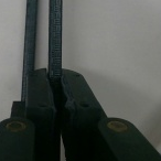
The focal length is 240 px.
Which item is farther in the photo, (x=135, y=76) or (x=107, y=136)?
(x=135, y=76)

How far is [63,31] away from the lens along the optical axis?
108mm

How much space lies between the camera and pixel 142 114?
11.6 centimetres

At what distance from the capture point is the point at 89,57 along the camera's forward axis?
0.363 ft

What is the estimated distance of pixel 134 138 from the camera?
0.073 m

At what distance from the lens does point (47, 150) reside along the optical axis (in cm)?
8.0

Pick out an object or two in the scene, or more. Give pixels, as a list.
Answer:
- chopsticks [50,9]

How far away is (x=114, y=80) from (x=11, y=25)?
0.053m

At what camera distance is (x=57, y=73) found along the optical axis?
0.287ft

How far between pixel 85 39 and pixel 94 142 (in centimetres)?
4.9

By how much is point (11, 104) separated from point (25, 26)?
37mm

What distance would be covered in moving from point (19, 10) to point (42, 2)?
11mm

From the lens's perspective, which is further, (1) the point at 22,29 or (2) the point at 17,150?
(1) the point at 22,29

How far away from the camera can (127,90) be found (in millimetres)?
114

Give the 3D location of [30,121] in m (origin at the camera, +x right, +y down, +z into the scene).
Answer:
(-0.016, 0.013, 0.074)

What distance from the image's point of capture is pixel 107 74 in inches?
4.42

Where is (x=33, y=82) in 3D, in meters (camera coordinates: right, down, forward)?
(-0.017, 0.001, 0.085)
